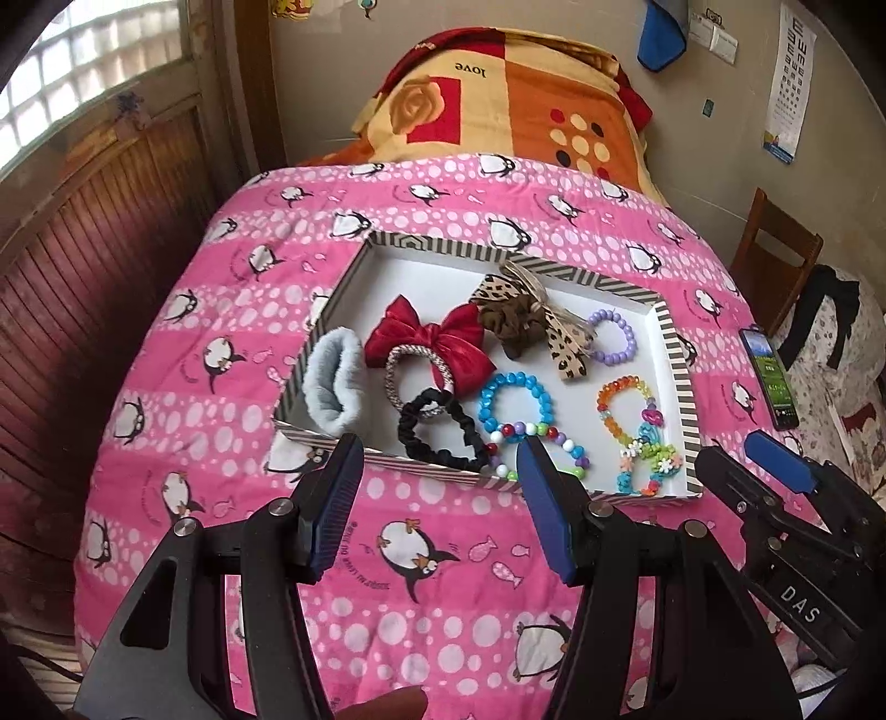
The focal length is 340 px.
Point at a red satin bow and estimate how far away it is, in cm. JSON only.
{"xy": [457, 338], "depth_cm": 27.5}
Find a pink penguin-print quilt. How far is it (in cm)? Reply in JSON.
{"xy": [475, 626], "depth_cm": 17.5}
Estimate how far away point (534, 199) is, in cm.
41.6
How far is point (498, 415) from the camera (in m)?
0.264
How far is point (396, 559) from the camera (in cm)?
19.9
